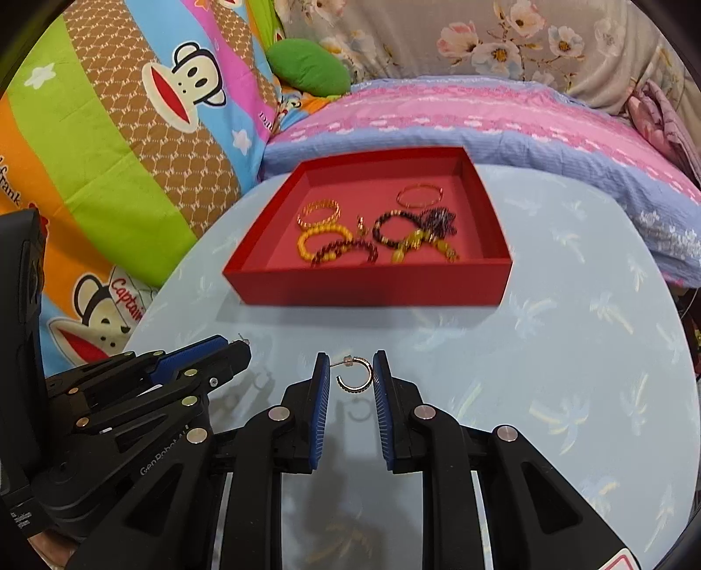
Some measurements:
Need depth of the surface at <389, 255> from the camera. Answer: 26.6 centimeters.
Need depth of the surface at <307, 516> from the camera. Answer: 13.1 centimeters.
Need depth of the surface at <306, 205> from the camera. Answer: 37.0 centimeters.
